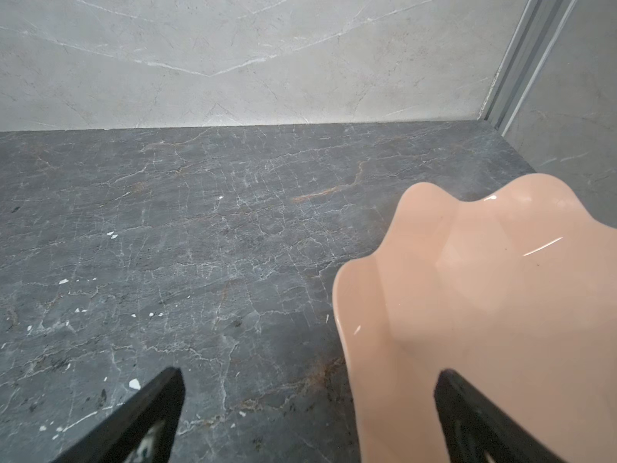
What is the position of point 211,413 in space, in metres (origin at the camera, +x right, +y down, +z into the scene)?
(-0.060, 0.105, 0.160)

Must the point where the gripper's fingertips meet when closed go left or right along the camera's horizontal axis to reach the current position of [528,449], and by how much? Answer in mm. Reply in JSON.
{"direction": "right", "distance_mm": 50}

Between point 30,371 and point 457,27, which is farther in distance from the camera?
point 457,27

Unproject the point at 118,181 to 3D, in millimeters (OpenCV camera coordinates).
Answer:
(-232, -58, 318)

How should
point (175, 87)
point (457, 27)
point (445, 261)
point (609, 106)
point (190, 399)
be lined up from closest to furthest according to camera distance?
1. point (190, 399)
2. point (445, 261)
3. point (609, 106)
4. point (457, 27)
5. point (175, 87)

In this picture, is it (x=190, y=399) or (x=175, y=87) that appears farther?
(x=175, y=87)

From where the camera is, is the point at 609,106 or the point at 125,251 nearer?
the point at 125,251

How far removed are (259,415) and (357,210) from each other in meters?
0.190

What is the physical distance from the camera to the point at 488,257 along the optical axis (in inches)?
7.72

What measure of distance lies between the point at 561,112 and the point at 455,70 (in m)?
0.146

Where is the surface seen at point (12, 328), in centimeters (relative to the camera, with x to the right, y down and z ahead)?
(-22.7, 6.9, 19.9)

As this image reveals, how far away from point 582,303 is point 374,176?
20.4 centimetres

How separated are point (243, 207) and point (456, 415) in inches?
9.67

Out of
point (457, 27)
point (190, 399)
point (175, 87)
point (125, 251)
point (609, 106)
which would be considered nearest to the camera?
point (190, 399)

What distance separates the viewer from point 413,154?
34.0 cm

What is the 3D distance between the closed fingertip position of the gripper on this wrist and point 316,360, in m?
0.091

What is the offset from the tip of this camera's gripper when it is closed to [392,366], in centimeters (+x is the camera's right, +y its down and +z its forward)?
(4.8, 2.1, 5.2)

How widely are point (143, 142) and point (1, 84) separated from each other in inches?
9.28

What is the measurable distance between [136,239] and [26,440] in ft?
0.487

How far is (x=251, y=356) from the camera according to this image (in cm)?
18.2

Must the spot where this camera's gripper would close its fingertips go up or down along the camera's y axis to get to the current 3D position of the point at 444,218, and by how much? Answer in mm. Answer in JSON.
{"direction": "up", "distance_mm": 60}

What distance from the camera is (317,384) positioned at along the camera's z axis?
0.169m

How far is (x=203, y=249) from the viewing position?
24.4 centimetres

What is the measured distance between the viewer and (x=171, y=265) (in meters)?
0.234

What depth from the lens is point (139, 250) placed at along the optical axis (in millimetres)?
245

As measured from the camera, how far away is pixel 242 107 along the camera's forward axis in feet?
1.362

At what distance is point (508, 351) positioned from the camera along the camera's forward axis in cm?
17.2
